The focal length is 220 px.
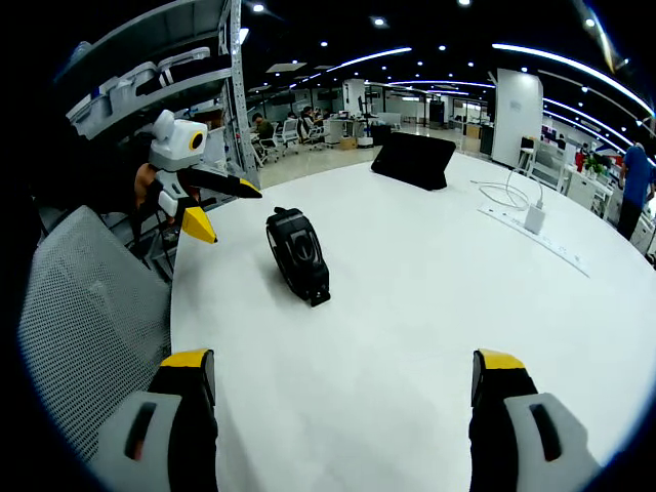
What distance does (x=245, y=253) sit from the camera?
332mm

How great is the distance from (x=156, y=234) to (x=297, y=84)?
19.488ft

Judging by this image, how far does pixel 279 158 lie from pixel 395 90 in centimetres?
399.5

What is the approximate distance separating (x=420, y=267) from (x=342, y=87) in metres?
6.52

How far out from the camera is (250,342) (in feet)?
0.66

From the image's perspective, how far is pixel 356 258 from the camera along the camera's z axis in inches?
11.69

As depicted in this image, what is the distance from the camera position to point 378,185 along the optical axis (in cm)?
52.4

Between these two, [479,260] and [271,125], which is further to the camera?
[271,125]

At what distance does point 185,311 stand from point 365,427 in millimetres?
260

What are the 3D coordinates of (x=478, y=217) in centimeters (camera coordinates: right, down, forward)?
(28.5, -6.9, 37.0)

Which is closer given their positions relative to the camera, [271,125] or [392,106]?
[271,125]

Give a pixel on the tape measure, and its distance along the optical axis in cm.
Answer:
[298,253], 21.5 cm

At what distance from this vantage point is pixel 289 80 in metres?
4.69

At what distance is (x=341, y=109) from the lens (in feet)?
16.84

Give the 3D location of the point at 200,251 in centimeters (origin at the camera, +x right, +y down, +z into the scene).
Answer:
(-25.6, -0.1, 35.2)

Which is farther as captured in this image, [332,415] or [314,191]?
[314,191]

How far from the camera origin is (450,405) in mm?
130

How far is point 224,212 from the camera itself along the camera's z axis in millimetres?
485
